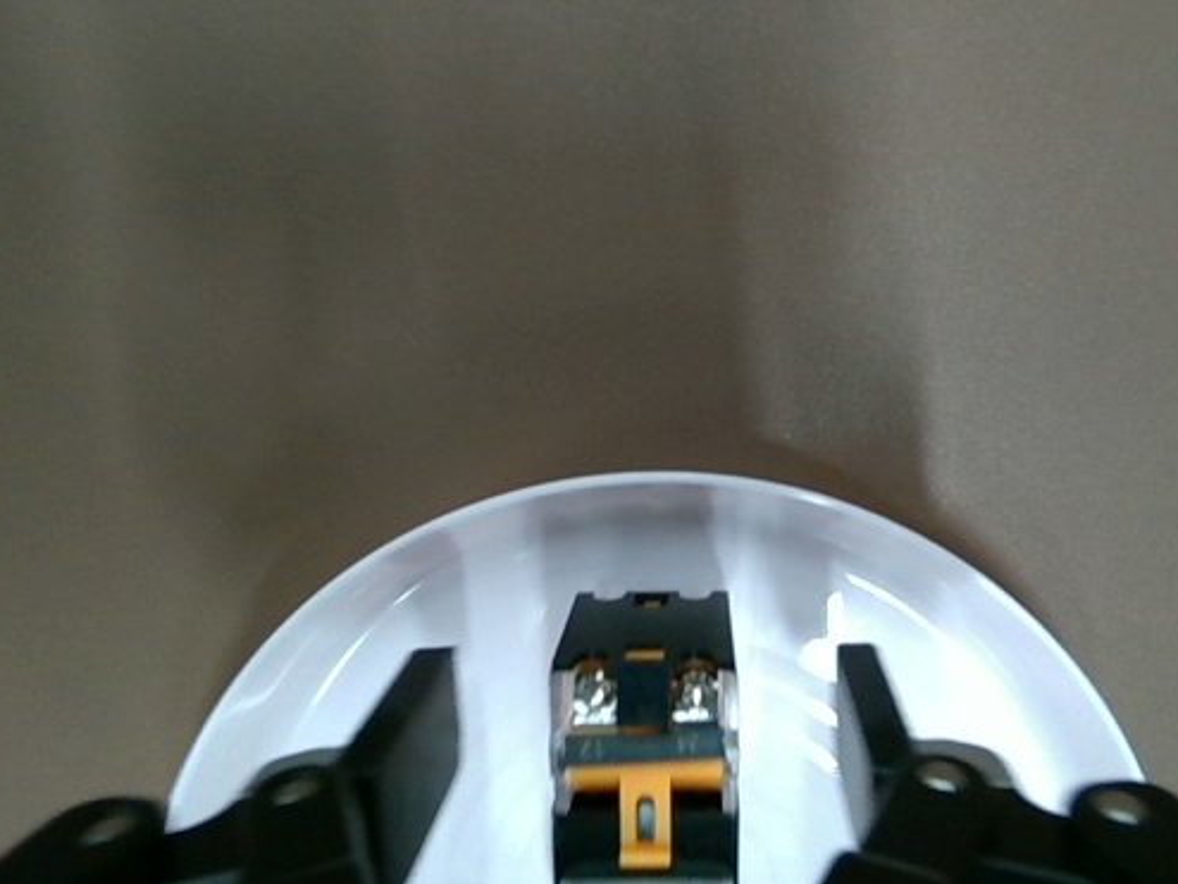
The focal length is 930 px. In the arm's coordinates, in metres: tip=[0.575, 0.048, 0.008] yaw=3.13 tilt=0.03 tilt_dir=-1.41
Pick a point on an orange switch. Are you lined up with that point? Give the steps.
Orange switch: pixel (645, 749)
Going straight down, the gripper lands at: (643, 682)
Gap right in the picture: about 0.002 m
Gap up in the picture: about 0.002 m
Picture right, in the arm's axes = (cos(yaw), sin(yaw)) = (cos(3.13), sin(3.13)) = (-1.000, 0.012)
Picture up, in the arm's axes = (-sin(yaw), cos(yaw)) = (-0.012, -1.000)
Move = gap right * picture right + gap up * picture up = 0.002 * (-1.000, 0.012) + 0.002 * (-0.012, -1.000) = (-0.002, -0.002) m
Target = tip + move = (0.575, 0.048) + (-0.002, -0.002) = (0.573, 0.046) m
Distance to move = sqrt((-0.002)^2 + (-0.002)^2) = 0.003 m
Lined up (within 0.02 m)? 0.003 < 0.02, so yes
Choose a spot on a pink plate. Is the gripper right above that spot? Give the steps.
Pink plate: pixel (342, 642)
Going straight down, the gripper lands at: (643, 682)
Gap right in the picture: about -0.053 m
Gap up in the picture: about 0.008 m
Picture right, in the arm's axes = (cos(yaw), sin(yaw)) = (cos(3.13), sin(3.13)) = (-1.000, 0.012)
Picture up, in the arm's axes = (-sin(yaw), cos(yaw)) = (-0.012, -1.000)
Move = gap right * picture right + gap up * picture up = -0.053 * (-1.000, 0.012) + 0.008 * (-0.012, -1.000) = (0.053, -0.009) m
Target = tip + move = (0.575, 0.048) + (0.053, -0.009) = (0.628, 0.039) m
Distance to move = sqrt(0.053^2 + (-0.009)^2) = 0.054 m
Lined up (within 0.02 m)? 0.054 >= 0.02, so no
